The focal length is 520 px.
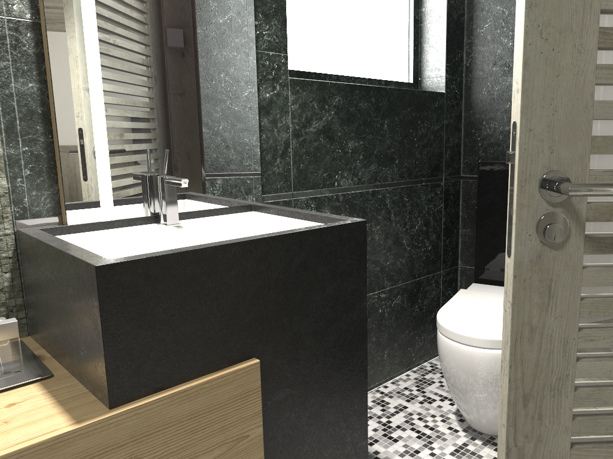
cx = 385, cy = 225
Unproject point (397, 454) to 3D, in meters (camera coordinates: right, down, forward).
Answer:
(0.05, 0.96, 2.18)

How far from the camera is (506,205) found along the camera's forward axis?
2.76 metres

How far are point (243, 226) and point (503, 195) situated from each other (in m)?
1.46

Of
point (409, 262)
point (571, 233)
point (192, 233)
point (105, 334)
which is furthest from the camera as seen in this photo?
point (409, 262)

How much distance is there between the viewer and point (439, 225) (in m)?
2.99

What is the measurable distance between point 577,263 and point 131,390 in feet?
3.28

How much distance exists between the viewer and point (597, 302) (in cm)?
105

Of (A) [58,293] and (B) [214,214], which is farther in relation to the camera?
(B) [214,214]

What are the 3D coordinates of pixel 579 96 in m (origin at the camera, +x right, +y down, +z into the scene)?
(0.36, -0.24, 0.98)

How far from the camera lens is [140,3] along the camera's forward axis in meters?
1.62

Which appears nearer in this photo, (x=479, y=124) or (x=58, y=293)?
(x=58, y=293)

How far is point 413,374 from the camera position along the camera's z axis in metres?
2.91

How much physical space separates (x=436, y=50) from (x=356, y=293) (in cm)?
174

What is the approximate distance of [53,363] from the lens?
1365mm

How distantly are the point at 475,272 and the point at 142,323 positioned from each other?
6.62 ft

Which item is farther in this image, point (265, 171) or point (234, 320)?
point (265, 171)

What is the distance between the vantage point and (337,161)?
92.9 inches

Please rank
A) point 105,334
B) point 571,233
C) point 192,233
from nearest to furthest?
point 571,233 → point 105,334 → point 192,233

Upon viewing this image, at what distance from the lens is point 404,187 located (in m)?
2.72

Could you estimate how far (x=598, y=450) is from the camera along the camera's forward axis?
3.65 feet

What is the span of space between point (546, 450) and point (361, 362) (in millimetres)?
740

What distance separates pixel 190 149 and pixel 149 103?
20cm

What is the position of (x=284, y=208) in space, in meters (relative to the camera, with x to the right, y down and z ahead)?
(-0.37, -0.06, 1.90)
